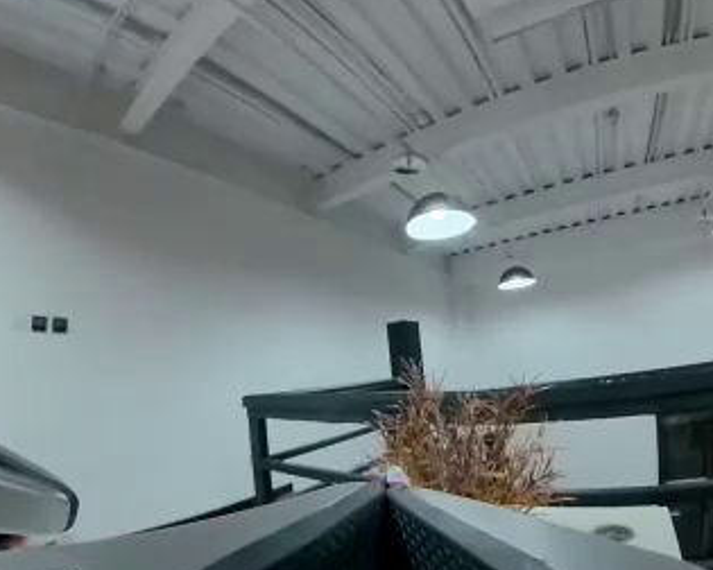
From the viewpoint of this photo, pixel 521,304 is 17.3 ft away.
Of pixel 557,408 and pixel 367,57, the one nearer the lens is pixel 557,408.
Relative to the camera, pixel 220,193 sits at a depth of 9.7 ft.
A straight line from pixel 521,304 to pixel 290,412 would be 16.6 ft long.
From the viewpoint of this photo, pixel 535,100 is 7.5 ft away.
